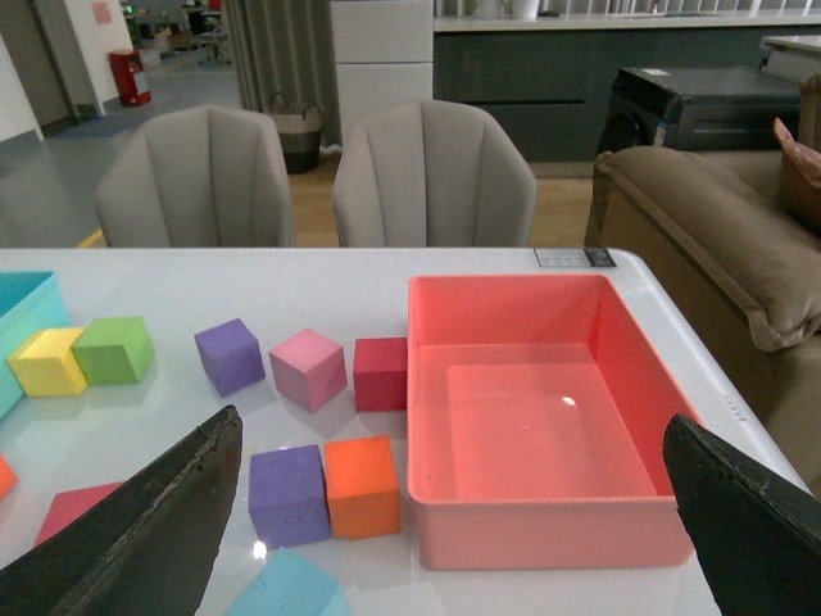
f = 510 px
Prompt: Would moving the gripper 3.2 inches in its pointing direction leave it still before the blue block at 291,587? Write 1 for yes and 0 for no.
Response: 1

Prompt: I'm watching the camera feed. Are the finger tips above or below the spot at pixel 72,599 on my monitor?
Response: above

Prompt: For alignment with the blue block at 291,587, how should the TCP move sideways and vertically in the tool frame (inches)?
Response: left: 3.6 inches, down: 10.7 inches

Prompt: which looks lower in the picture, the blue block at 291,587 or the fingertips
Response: the blue block at 291,587

